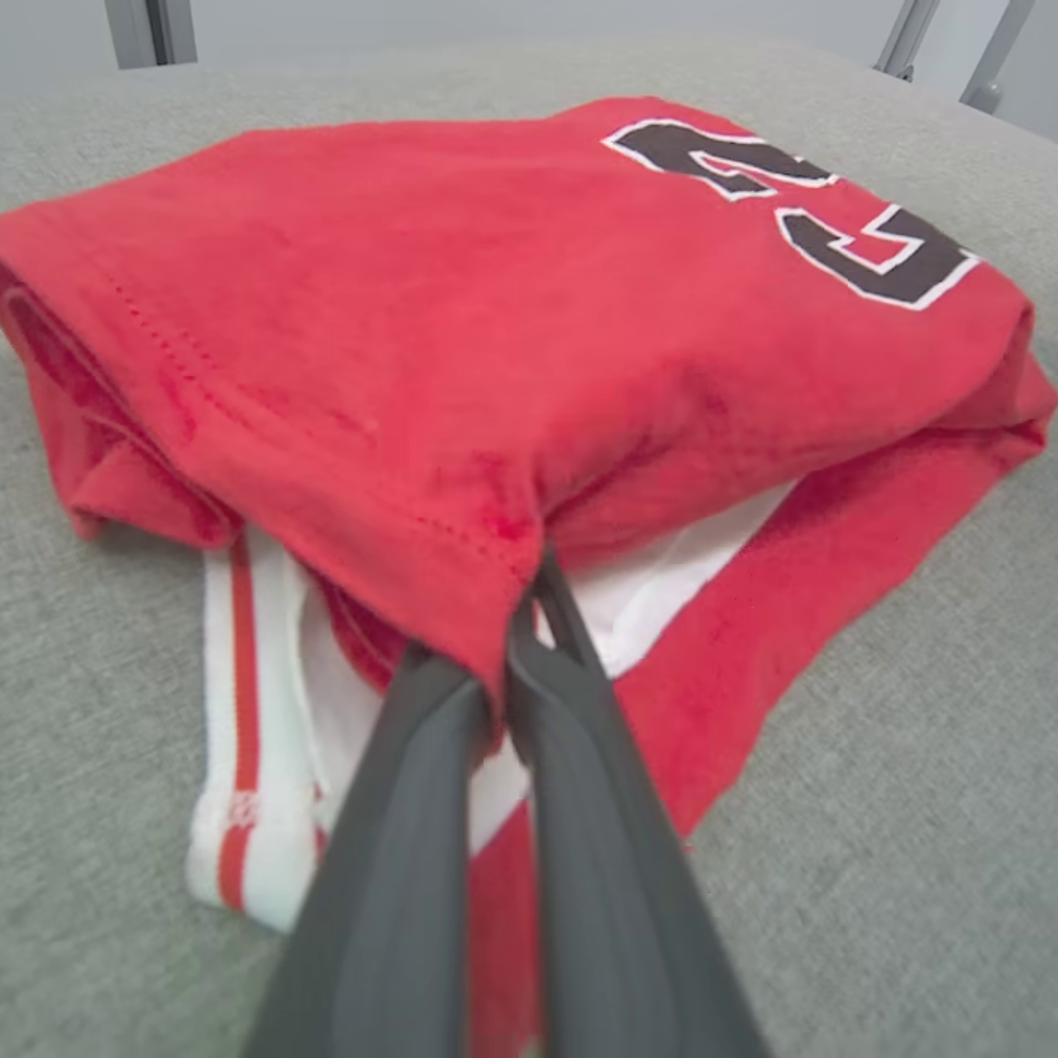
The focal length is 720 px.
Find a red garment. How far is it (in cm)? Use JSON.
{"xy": [418, 340], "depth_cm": 12.5}
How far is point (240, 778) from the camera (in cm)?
10.6
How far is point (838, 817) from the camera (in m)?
0.128
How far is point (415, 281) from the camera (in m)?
0.137
